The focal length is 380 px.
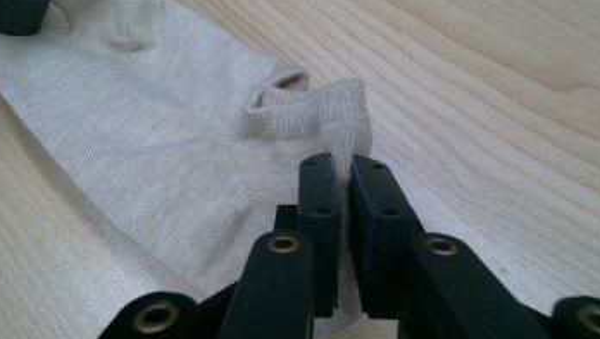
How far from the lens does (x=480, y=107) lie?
0.492 ft

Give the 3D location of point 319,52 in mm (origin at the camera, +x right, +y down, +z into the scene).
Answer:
(9, -53, 168)

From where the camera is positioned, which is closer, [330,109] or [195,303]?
[195,303]

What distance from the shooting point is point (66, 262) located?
0.442 ft

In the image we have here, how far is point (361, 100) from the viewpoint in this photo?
120 mm

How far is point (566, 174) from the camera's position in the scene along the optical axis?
135 mm

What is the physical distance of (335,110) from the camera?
0.118m

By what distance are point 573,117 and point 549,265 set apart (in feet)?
0.206

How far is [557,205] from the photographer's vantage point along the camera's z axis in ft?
0.427

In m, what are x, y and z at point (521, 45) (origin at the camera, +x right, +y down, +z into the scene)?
(0.098, -0.055, 0.162)

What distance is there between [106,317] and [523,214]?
14.8 centimetres

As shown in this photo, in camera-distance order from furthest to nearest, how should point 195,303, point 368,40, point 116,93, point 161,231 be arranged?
point 368,40 > point 116,93 > point 161,231 > point 195,303

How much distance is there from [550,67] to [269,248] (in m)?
0.153

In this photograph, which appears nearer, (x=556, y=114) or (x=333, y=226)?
(x=333, y=226)

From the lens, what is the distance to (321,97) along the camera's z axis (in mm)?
125

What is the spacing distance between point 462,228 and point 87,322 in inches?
5.21

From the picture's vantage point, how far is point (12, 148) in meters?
0.158

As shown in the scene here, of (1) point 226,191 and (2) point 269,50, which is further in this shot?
(2) point 269,50

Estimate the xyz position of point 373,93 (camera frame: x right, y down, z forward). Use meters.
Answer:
(0.031, -0.032, 0.157)

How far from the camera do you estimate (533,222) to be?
0.128 metres

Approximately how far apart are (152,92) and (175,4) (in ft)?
0.150

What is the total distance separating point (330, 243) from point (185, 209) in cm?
5.6

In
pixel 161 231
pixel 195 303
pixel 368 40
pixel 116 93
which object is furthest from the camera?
pixel 368 40
